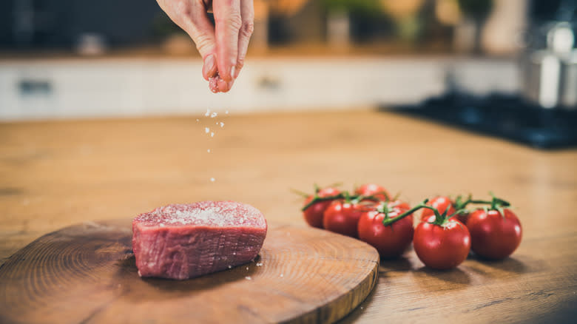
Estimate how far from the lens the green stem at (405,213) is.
652 mm

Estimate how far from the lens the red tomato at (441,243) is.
638 mm

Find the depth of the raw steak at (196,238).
615 mm

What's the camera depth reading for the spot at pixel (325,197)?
732 mm

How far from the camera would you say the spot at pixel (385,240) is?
669 mm

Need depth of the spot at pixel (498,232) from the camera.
661 mm

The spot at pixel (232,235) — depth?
626 mm

